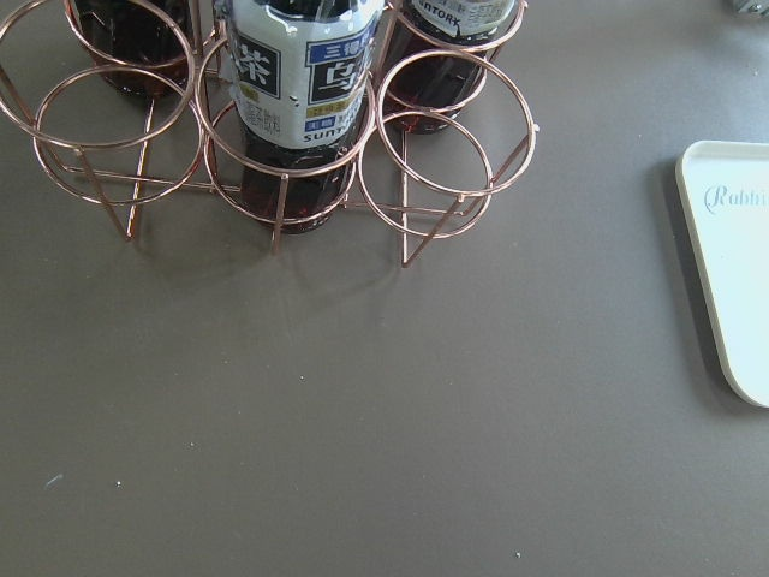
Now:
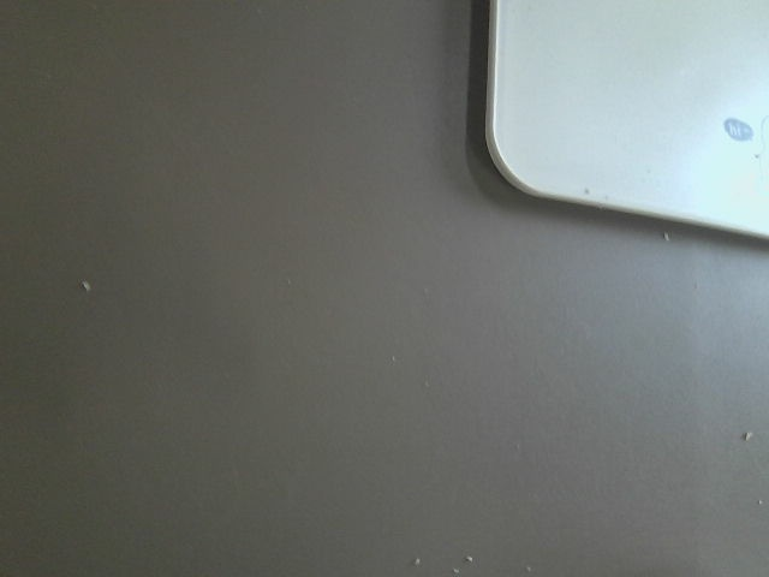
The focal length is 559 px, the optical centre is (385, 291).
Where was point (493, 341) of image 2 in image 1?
[764, 523]
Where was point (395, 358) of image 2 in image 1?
[706, 553]
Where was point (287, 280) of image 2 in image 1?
[627, 514]
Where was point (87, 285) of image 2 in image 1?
[519, 550]
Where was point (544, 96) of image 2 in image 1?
[749, 323]
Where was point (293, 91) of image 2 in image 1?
[595, 375]
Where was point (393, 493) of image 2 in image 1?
out of view
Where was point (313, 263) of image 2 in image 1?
[638, 497]
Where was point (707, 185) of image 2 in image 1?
out of view
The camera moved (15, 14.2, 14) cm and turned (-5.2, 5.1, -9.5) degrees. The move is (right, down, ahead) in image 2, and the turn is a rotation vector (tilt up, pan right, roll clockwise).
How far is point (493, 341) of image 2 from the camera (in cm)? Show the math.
In image 1: (764, 523)
Lens distortion: small
With the camera's turn undone = (764, 523) rotated by (5.2, -5.1, 9.5) degrees = (649, 506)
Disparity in y = 506 − 341 = 165 px
Pixels from centre = 506 − 291 = 215 px
Depth = (focal length × move down − pixels from centre × move ahead) ÷ disparity = (559 × 14.2 − 215 × 14) ÷ 165 = (7937.8 − 3010) ÷ 165 = 4927.8 ÷ 165 = 29.9 cm
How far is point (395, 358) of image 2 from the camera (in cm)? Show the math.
In image 1: (706, 553)
Lens distortion: small
With the camera's turn undone = (706, 553) rotated by (5.2, -5.1, 9.5) degrees = (593, 525)
Disparity in x = 593 − 395 = 198 px
Pixels from centre = 593 − 385 = 208 px
Depth = (focal length × move right − pixels from centre × move ahead) ÷ disparity = (559 × 15 − 208 × 14) ÷ 198 = (8385 − 2912) ÷ 198 = 5473 ÷ 198 = 27.6 cm
